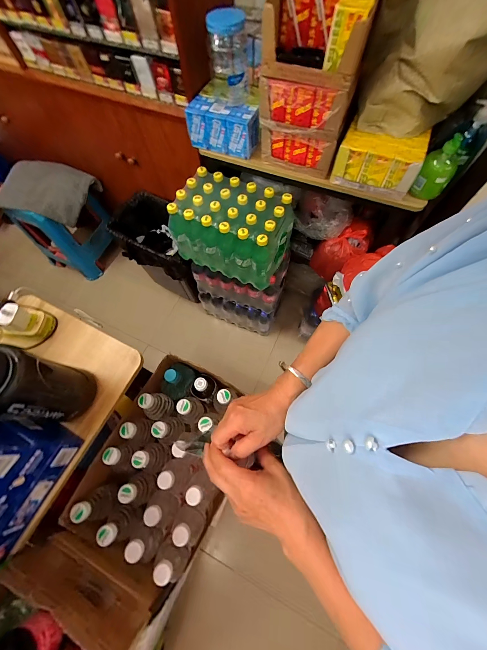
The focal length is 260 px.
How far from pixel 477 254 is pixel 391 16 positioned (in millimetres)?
650

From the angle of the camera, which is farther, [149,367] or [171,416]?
[149,367]

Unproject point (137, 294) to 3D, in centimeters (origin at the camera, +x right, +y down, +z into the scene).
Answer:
(-68.9, -21.0, 171.6)

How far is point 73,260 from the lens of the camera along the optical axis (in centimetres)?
144.7

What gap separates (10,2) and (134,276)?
43.52 inches

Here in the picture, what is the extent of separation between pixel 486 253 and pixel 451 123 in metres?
0.743

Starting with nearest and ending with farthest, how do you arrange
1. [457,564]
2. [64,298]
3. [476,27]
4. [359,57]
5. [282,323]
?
[457,564]
[476,27]
[359,57]
[282,323]
[64,298]

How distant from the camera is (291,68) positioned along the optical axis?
0.509 metres

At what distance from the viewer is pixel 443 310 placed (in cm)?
18.6

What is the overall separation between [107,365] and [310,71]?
0.727m

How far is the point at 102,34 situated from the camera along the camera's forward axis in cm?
69.2

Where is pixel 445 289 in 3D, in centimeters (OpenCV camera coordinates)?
(15.1, -2.8, 19.2)

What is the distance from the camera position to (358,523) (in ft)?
0.600

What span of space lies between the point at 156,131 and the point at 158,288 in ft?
3.226

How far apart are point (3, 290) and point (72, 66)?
1396mm

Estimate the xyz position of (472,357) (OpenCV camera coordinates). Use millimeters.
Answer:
(140, 19, 159)

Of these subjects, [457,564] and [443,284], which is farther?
[443,284]

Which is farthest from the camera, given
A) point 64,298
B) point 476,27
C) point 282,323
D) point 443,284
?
point 64,298

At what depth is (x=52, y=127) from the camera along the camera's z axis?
1.076 m

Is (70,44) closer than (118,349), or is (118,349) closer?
(118,349)

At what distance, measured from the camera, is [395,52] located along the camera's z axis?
514 mm

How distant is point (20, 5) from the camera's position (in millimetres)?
720

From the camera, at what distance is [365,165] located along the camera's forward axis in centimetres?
62.9
